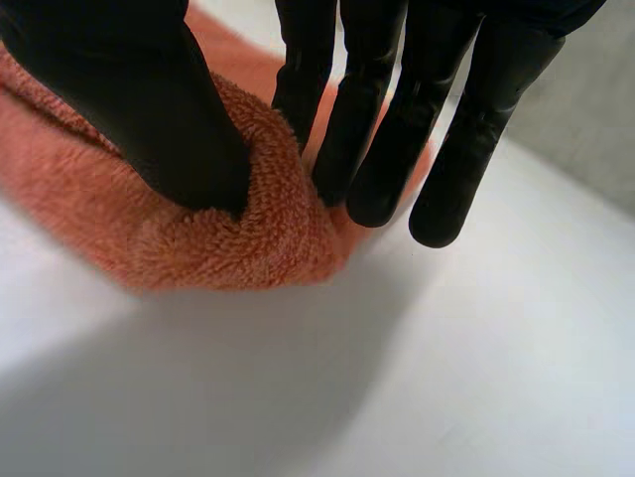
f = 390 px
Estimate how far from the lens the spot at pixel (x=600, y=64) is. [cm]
49.3

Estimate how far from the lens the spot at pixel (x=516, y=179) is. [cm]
46.2

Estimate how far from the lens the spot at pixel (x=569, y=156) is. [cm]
54.1

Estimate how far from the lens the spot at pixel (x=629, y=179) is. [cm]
51.2

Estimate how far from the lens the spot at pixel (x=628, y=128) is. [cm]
49.8

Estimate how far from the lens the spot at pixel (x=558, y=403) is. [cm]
27.7

